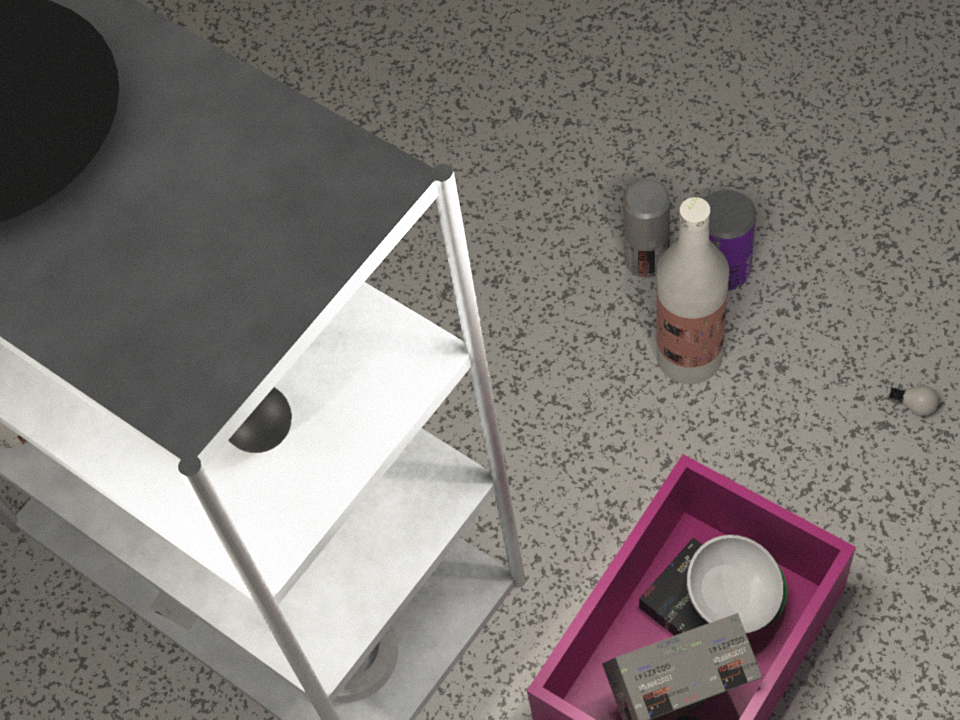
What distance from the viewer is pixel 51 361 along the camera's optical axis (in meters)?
1.138

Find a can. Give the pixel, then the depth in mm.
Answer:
(733, 232), 1902 mm

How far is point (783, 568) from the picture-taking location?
1832mm

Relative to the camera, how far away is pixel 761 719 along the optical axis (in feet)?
5.592

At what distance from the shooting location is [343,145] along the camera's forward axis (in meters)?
1.203

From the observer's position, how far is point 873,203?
2047 millimetres

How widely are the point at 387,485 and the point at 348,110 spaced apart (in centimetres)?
71.4

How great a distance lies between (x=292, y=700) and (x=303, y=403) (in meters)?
0.518

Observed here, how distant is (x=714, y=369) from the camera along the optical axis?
1.943 metres

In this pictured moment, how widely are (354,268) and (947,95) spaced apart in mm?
1197

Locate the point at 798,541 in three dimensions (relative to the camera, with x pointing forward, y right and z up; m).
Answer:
(1.757, 0.327, -0.187)

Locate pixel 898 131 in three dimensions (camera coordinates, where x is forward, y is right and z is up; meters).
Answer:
(2.094, 0.513, 0.280)

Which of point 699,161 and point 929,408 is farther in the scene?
point 699,161

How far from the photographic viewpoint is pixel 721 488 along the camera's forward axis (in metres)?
1.764

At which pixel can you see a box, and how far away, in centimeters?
(682,669), 162.8 centimeters

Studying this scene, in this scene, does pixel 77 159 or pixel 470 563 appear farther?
pixel 470 563

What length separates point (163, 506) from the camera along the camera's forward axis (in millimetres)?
1359

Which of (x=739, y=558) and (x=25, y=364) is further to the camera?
(x=739, y=558)

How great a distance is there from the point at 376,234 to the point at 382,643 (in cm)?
73.5
